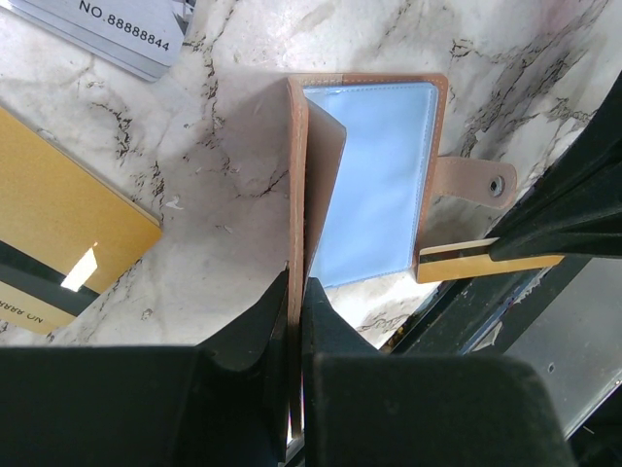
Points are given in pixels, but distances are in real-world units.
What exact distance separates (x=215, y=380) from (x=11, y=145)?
0.116 m

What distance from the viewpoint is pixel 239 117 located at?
14.5 centimetres

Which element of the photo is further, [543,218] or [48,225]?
[543,218]

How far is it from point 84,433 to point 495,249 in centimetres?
20.0

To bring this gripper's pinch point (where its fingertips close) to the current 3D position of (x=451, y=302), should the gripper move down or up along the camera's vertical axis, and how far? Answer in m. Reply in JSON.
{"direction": "down", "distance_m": 0.029}

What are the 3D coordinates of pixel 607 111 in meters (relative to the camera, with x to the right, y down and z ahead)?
(0.108, -0.047, 0.139)

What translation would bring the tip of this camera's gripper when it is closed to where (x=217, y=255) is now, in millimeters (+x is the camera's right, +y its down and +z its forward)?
(-36, -11, 19)

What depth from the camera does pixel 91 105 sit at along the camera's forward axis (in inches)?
4.76

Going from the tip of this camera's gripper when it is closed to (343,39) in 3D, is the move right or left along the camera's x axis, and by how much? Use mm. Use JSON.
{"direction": "right", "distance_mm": 18}

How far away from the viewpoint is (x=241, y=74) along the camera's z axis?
13.8 centimetres

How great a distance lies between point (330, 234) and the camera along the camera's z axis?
177 millimetres

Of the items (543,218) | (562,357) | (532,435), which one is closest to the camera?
(532,435)

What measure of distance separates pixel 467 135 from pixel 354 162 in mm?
81

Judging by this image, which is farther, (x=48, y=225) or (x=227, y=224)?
(x=227, y=224)

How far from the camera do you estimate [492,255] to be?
19.8cm

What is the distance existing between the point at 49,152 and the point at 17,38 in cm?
3.2

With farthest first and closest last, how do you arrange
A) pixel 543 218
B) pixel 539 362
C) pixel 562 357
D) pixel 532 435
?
pixel 562 357, pixel 539 362, pixel 543 218, pixel 532 435

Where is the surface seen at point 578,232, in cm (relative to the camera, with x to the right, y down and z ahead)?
(11.7, -0.3, 16.7)

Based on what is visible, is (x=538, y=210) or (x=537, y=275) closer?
(x=538, y=210)

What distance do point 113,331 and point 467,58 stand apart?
205 mm

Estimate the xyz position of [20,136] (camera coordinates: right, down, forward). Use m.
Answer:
(-0.089, -0.031, 0.114)

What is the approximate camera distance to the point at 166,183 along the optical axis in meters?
0.143

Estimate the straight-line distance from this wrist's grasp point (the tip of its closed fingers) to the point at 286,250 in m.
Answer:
0.038

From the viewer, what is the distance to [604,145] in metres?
0.140

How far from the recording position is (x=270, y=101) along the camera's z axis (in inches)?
5.81

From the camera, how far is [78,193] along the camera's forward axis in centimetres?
12.8

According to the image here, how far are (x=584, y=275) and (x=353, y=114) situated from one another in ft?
1.089
